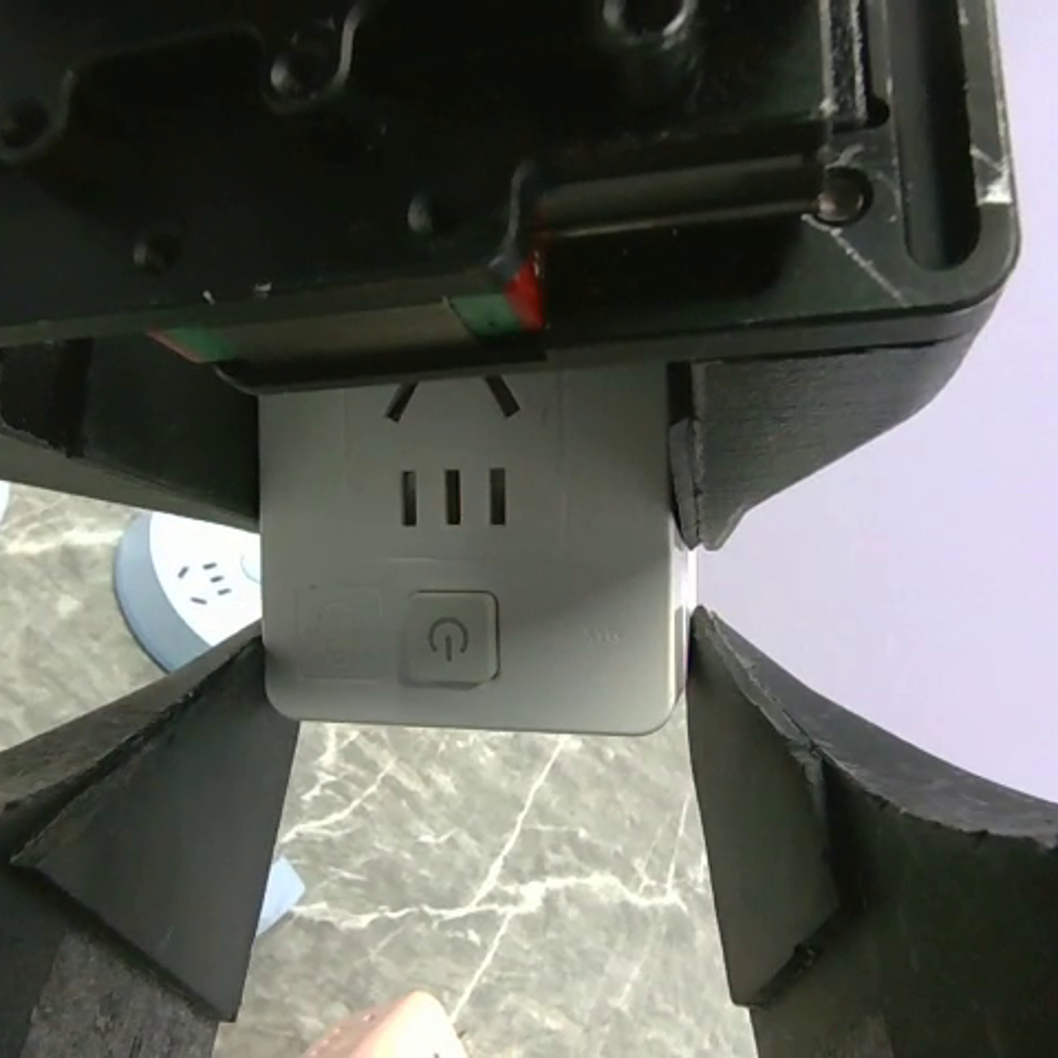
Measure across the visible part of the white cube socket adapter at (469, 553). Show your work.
True span ≈ 5.8 cm
Edge pixels: (263, 558), (682, 548)
Span in pixels = √((682 - 263)² + (558 - 548)²) = 419 px
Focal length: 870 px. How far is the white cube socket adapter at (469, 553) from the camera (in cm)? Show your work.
Depth = focal length × true span / span in pixels = 870 × 5.8 / 419 = 12.0 cm
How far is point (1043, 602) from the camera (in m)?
0.623
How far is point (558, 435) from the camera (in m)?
0.113
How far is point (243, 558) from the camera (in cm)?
38.2
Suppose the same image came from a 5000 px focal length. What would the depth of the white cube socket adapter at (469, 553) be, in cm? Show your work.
Depth = focal length × true span / span in pixels = 5000 × 5.8 / 419 = 69.2 cm
